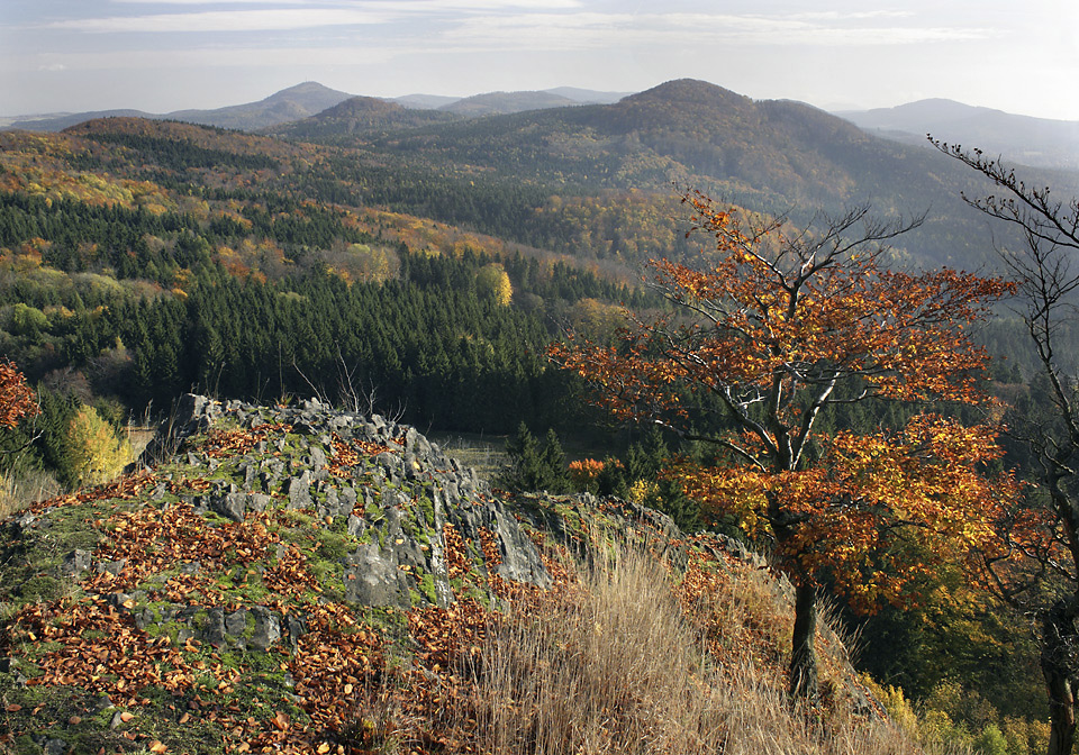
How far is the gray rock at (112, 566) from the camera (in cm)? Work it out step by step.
Edges: (96, 568), (125, 562)
True size ≈ 28.8 cm
Apparent size = √((125 - 96)² + (568 - 562)²) = 30 px
Focal length ≈ 610 px
Distance from the camera = focal length · true size / apparent size = 610 · 28.8 / 30 = 585.6 cm
